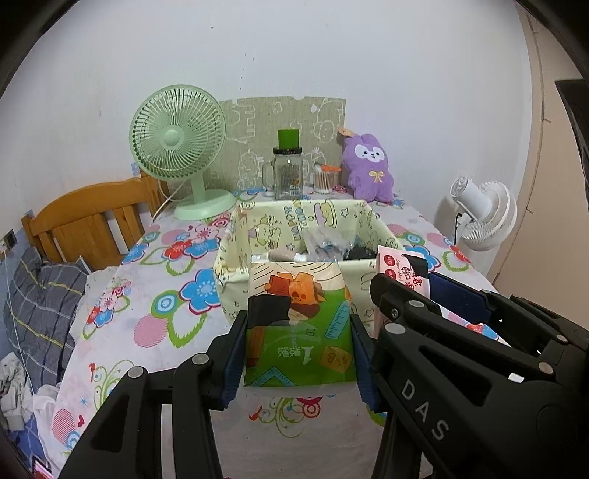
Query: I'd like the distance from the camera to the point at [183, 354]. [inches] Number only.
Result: 8.9
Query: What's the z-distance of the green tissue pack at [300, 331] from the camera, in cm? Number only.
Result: 10.2
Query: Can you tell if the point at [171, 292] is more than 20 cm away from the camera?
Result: Yes
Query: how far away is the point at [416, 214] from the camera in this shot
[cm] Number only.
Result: 53.4
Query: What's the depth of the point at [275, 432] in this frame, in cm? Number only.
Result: 16.2
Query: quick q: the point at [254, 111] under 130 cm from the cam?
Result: Yes
